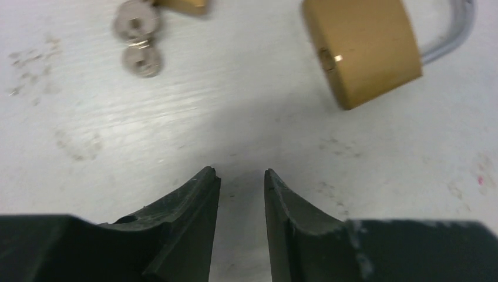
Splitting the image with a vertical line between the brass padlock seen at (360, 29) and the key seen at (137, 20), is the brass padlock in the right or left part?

right

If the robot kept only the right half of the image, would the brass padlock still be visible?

yes

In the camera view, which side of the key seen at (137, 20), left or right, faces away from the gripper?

left

